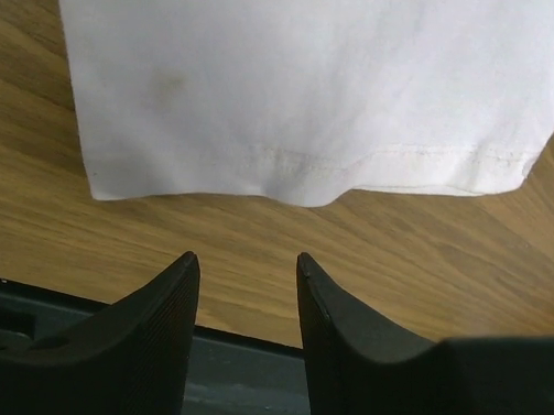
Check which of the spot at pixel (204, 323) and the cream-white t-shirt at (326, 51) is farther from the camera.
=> The spot at pixel (204, 323)
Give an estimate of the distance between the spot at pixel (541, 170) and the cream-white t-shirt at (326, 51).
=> Approx. 136 mm
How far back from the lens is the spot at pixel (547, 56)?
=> Approx. 155 mm
